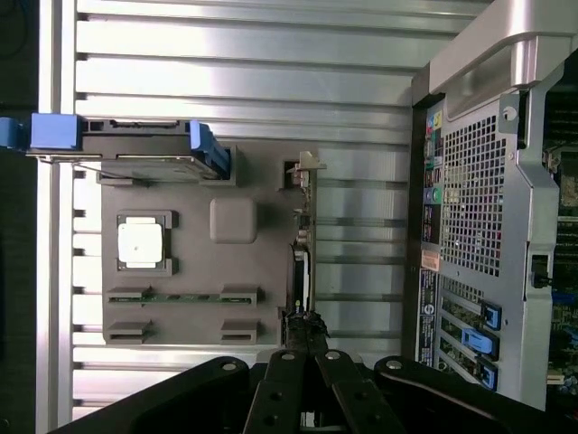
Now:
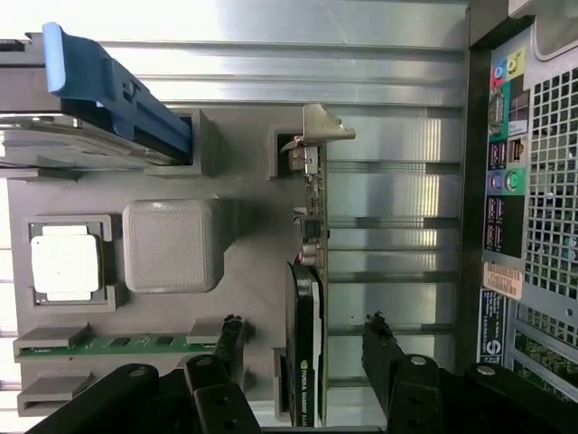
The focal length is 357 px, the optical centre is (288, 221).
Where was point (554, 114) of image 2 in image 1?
[457, 153]
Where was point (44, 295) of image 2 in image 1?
[124, 263]
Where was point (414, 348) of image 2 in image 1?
[376, 312]
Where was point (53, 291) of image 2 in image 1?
[131, 261]
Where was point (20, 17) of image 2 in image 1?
[116, 79]
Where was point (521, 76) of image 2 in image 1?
[440, 128]
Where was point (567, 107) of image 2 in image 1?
[462, 149]
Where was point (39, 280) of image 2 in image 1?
[121, 253]
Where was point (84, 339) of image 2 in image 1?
[148, 295]
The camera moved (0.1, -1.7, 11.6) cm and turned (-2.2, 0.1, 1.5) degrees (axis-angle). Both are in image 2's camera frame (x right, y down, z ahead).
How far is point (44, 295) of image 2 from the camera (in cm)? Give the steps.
Match in image 1: (124, 263)
Lens distortion: small
Corrected for the turn = (124, 263) rotated by (2.2, -0.1, -1.5) degrees = (125, 253)
Shift in x = 125 - 44 = 81 px
Pixels from centre = 125 - 288 = -163 px
Depth = (focal length · move right - pixels from centre · move ahead) / shift = (357 · 0.1 - (-163) · 11.6) / 81 = (35.7 - (-1890.8)) / 81 = 1926.5 / 81 = 23.8 cm
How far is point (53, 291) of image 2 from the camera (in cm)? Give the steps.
Match in image 1: (131, 261)
Lens distortion: small
Corrected for the turn = (131, 261) rotated by (2.2, -0.1, -1.5) degrees = (132, 251)
Shift in x = 132 - 53 = 79 px
Pixels from centre = 132 - 288 = -156 px
Depth = (focal length · move right - pixels from centre · move ahead) / shift = (357 · 0.1 - (-156) · 11.6) / 79 = (35.7 - (-1809.6)) / 79 = 1845.3 / 79 = 23.4 cm
